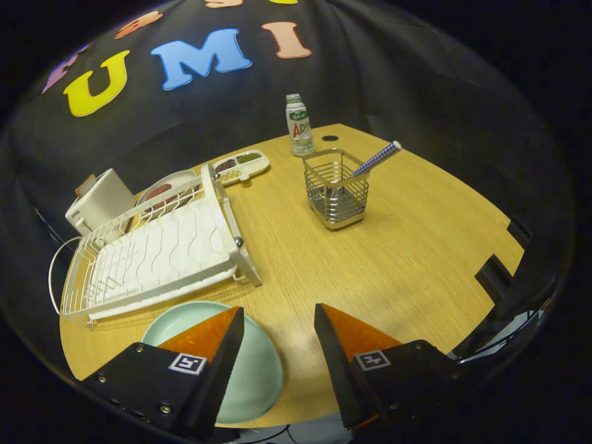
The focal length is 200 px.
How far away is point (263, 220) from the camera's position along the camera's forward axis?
1.125ft

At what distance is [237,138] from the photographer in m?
0.726

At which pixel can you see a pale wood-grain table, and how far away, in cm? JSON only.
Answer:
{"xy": [404, 259], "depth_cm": 23.3}

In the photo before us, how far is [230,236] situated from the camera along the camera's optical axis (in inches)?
7.41

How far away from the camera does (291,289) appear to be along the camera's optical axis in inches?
9.10

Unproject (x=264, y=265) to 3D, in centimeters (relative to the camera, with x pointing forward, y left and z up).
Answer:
(26.8, 4.3, -6.8)

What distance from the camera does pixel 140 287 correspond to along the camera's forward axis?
24.8 cm

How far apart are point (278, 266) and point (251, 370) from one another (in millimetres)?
157

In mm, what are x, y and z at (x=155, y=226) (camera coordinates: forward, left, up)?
(359, 299, -8)

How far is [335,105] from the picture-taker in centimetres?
81.2

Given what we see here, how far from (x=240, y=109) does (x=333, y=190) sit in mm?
661

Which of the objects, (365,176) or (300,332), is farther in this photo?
(365,176)

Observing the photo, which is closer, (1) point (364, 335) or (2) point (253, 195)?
(1) point (364, 335)

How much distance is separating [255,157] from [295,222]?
1.023 ft

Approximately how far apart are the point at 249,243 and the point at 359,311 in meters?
0.197

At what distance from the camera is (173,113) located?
1.763ft

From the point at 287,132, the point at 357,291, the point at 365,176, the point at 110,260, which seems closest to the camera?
the point at 357,291

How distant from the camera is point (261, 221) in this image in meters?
0.343
